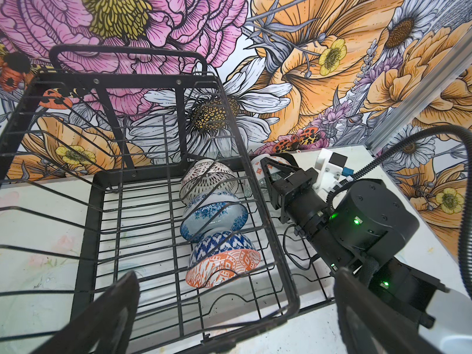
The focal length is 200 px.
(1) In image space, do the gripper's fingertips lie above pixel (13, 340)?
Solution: yes
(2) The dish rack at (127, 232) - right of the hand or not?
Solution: no
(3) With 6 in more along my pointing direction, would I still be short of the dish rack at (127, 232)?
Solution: yes
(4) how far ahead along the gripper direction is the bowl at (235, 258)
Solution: 13.9 cm
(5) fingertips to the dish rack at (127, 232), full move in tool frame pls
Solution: left by 20.3 cm, then down by 17.8 cm, then forward by 22.7 cm
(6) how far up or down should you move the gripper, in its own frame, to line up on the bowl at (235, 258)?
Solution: down by 14.4 cm
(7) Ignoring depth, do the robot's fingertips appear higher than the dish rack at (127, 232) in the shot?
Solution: no
